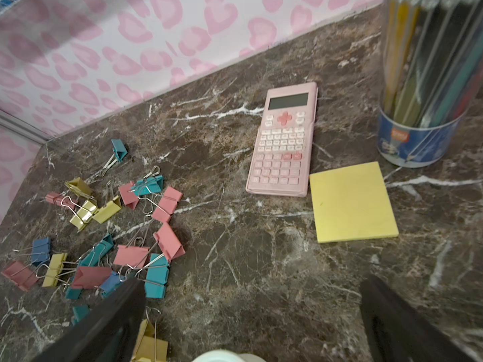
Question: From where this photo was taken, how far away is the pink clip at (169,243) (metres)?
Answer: 0.314

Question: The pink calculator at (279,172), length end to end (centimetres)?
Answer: 16.2

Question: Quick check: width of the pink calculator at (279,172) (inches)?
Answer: 3.1

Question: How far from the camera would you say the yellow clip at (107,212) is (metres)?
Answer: 0.416

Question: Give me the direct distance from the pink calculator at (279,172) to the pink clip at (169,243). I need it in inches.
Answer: 7.0

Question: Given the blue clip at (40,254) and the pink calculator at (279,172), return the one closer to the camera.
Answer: pink calculator

